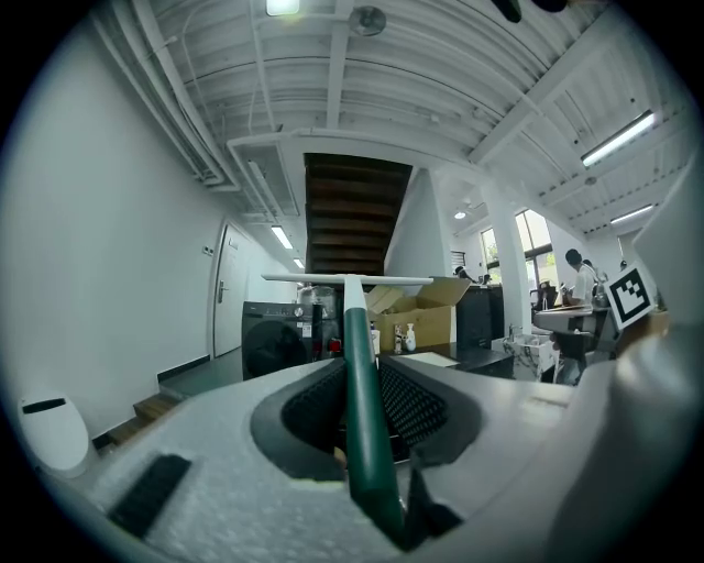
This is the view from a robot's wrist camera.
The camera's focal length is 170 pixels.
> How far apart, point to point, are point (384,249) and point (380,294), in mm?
1411 mm
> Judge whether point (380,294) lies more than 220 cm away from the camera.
No
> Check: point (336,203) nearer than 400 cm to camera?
Yes
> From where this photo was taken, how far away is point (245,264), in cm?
274.3 cm
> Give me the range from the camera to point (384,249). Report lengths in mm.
2631 mm
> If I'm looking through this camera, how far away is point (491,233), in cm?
566.3 cm
